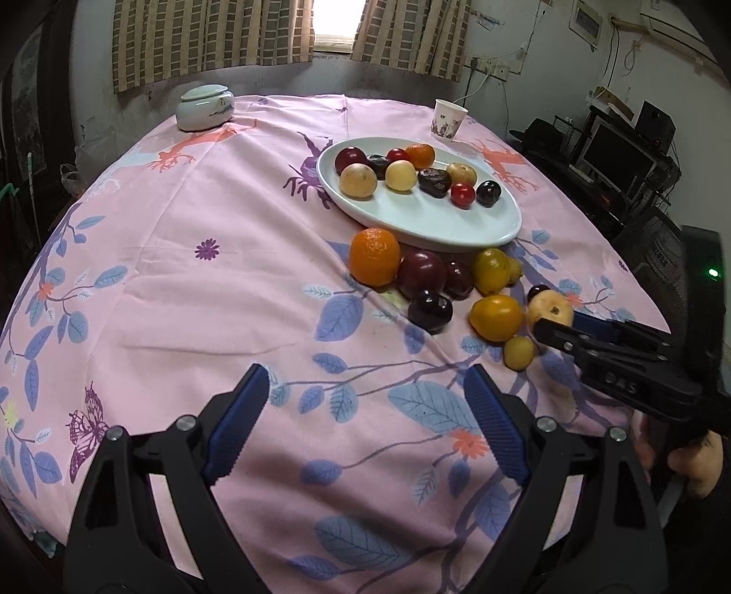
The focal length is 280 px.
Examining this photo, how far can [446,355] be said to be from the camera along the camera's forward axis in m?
0.19

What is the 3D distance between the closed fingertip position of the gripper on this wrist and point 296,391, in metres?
0.06

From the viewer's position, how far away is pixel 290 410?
15.3 centimetres

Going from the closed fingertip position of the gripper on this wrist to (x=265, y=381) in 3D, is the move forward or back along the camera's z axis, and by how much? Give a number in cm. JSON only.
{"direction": "back", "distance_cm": 2.1}

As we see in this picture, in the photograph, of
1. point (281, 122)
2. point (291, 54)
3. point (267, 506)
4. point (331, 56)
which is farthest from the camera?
point (331, 56)

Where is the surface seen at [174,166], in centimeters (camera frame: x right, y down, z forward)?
(-29.4, -19.1, 32.8)

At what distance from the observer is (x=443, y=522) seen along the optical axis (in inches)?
4.17

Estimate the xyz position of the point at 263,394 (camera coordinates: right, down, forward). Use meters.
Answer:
(-0.042, 0.043, 0.105)

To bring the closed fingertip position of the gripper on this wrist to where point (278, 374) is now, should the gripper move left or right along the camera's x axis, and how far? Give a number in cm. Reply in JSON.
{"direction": "left", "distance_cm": 5.5}

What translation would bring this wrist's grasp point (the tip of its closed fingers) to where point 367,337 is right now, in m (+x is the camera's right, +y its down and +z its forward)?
(0.002, -0.001, 0.067)

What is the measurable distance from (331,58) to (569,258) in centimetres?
115.2

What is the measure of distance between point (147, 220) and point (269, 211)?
0.497ft

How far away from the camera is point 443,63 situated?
2.704 feet

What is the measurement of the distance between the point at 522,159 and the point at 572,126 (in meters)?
1.02

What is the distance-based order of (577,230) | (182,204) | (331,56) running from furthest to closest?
(331,56) → (577,230) → (182,204)

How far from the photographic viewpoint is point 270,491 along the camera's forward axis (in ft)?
0.37

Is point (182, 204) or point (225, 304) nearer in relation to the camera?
point (225, 304)

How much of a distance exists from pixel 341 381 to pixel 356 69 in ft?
4.08

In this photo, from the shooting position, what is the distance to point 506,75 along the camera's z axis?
0.95 m

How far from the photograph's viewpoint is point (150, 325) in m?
0.17

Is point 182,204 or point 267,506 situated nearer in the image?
point 267,506

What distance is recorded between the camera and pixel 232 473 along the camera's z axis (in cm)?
11.7

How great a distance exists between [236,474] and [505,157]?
2.135 feet

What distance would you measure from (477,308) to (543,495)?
177 mm

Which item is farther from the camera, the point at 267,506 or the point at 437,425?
the point at 437,425

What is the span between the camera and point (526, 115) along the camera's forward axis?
111.0 centimetres

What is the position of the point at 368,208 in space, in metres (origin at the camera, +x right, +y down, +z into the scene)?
(0.003, -0.088, 0.294)
